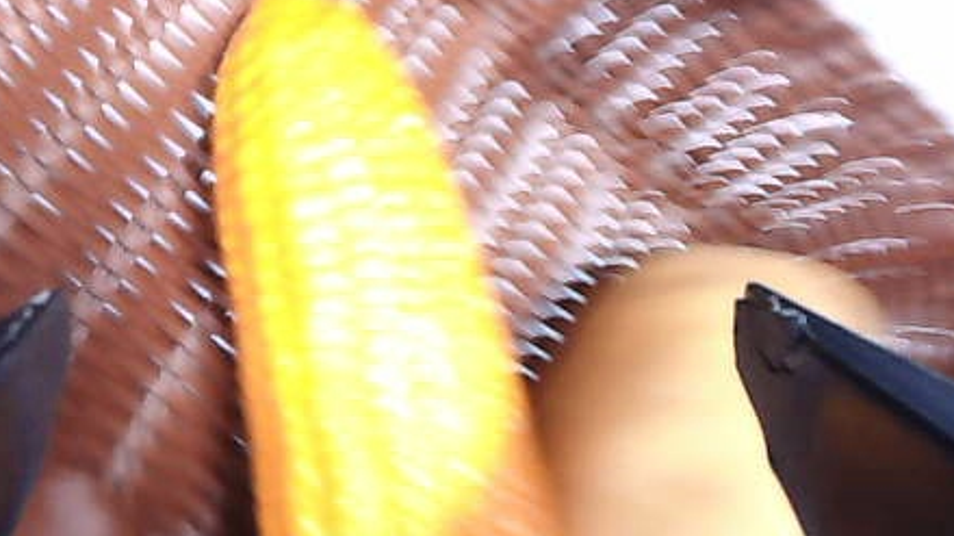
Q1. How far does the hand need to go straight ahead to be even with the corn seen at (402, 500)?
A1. Roughly 0.024 m.

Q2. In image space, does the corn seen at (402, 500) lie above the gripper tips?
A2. No.

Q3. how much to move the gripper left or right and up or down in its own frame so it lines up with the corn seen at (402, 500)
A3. 0.001 m left and 0.051 m down.

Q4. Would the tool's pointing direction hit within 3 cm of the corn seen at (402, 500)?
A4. No.

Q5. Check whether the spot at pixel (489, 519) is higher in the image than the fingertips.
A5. No.

